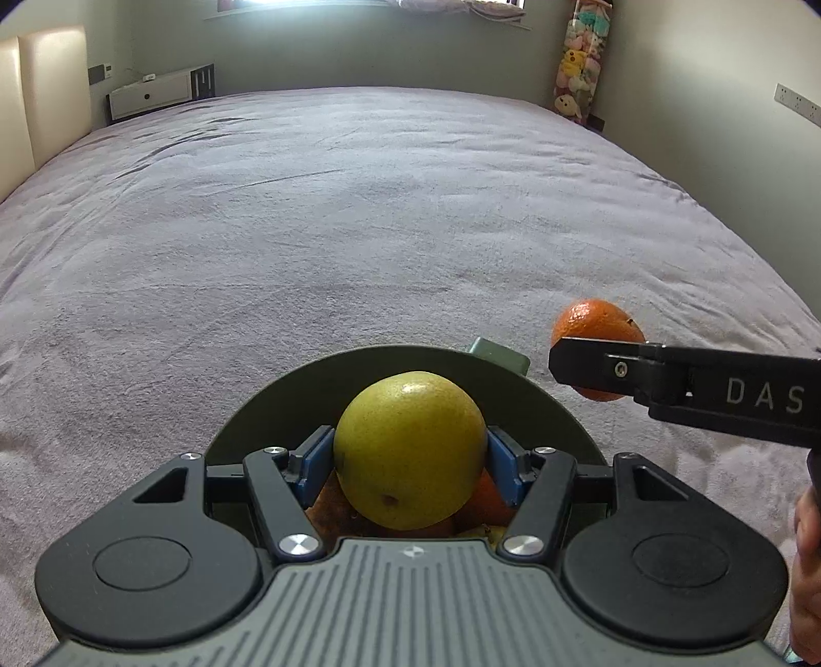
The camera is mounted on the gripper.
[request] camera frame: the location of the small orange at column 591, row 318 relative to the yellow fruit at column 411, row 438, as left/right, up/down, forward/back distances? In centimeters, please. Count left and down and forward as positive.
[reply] [-7.4, -4.1, +2.6]
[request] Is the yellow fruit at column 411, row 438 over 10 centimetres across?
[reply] nope
